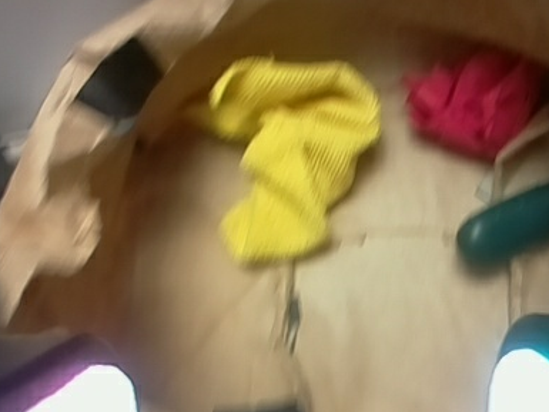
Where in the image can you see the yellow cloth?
(291,154)

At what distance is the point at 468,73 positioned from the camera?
20.8 cm

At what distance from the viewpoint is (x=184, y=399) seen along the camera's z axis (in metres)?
0.22

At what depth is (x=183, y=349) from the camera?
0.23m

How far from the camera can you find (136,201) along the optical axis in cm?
26.2

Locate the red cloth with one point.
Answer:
(476, 101)

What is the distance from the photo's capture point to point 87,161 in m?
0.18
